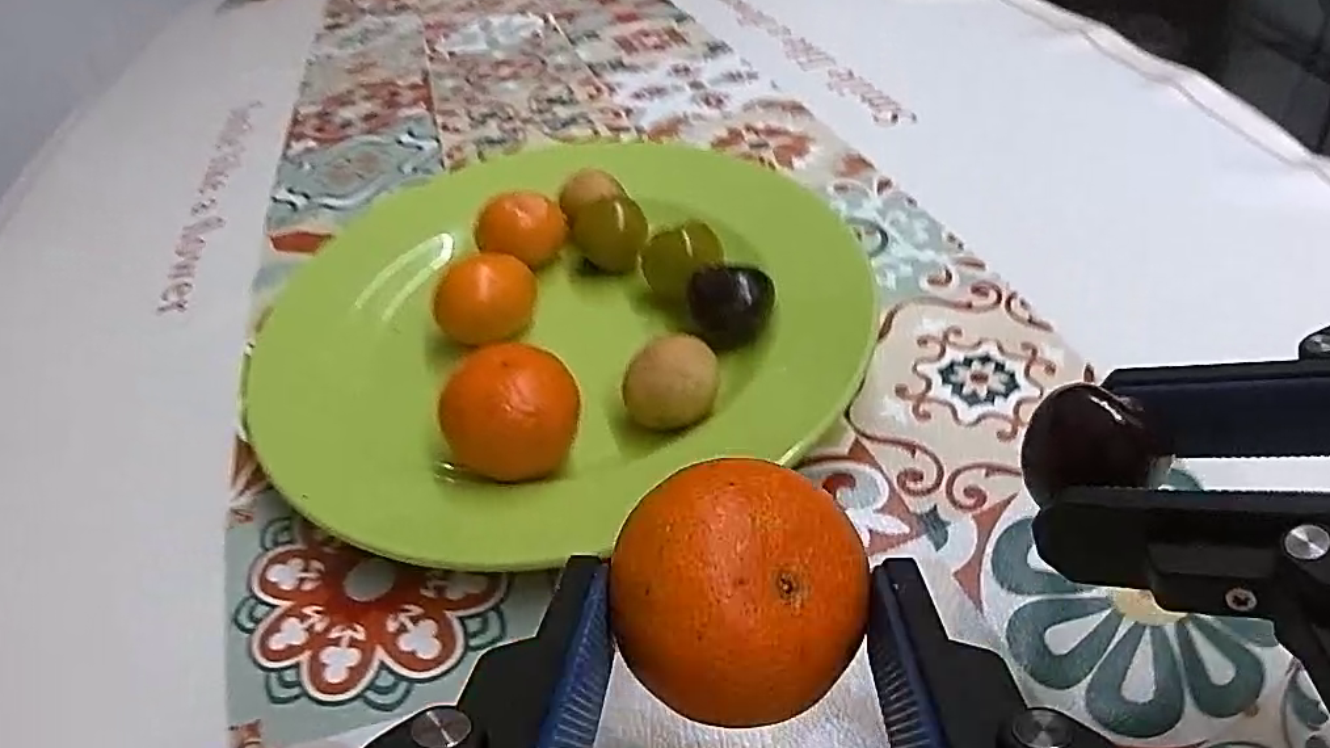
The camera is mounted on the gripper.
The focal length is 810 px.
The large orange seen at (737, 568) is approximately 4 centimetres in width.
Looking at the large orange seen at (737, 568) and the green plate, what sits nearer the lens is the large orange.
